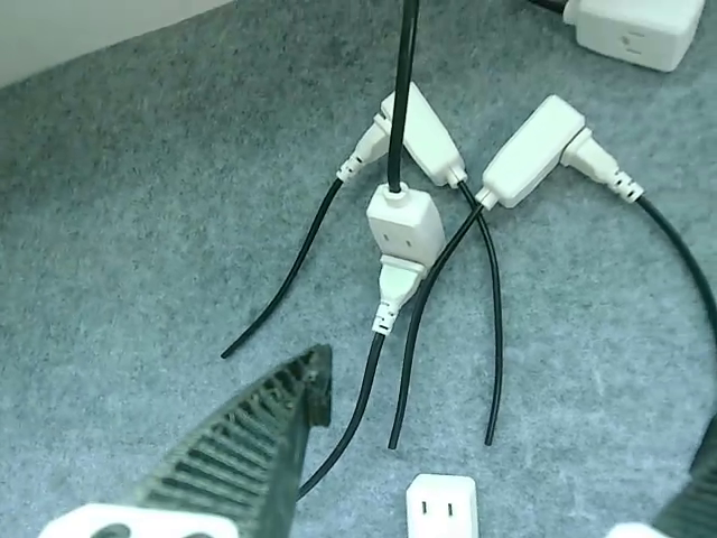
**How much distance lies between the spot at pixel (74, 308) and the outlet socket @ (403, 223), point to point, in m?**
0.267

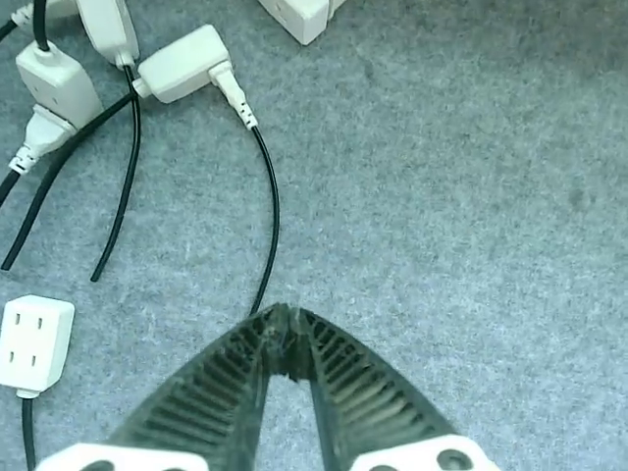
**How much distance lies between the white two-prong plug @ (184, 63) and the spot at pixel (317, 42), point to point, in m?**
0.088

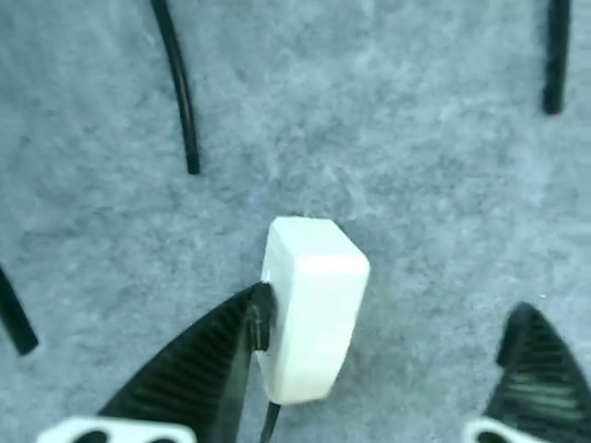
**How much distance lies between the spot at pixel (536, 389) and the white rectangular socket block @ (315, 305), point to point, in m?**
0.051

